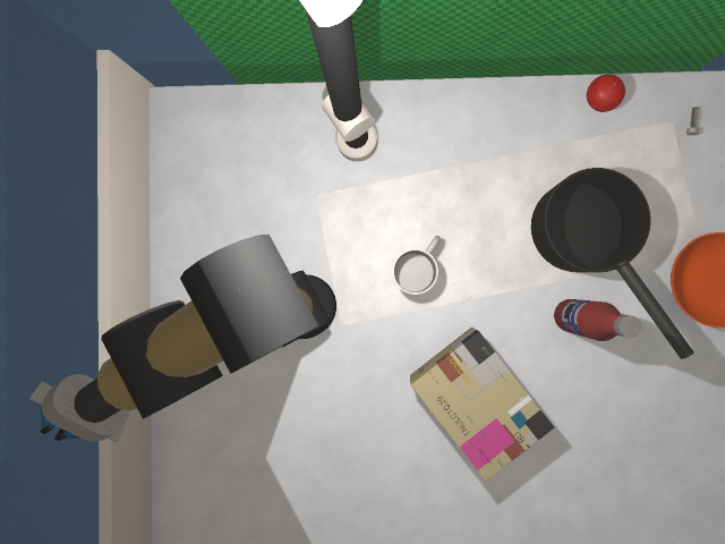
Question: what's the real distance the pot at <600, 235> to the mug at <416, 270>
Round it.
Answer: 0.34 meters.

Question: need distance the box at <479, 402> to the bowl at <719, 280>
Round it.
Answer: 0.49 meters.

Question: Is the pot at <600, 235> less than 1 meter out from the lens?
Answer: Yes.

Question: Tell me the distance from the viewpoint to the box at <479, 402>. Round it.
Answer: 0.78 meters.

